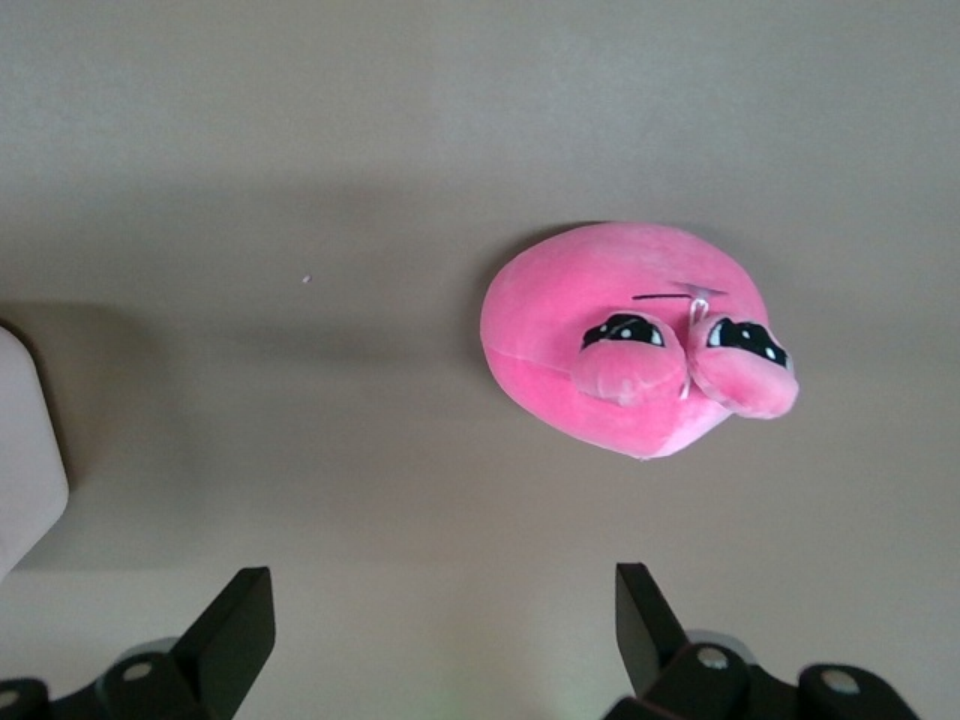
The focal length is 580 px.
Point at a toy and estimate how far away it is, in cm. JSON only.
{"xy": [629, 351], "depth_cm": 27.7}
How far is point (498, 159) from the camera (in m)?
0.418
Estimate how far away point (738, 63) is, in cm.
39.6
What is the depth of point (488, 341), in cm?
39.2
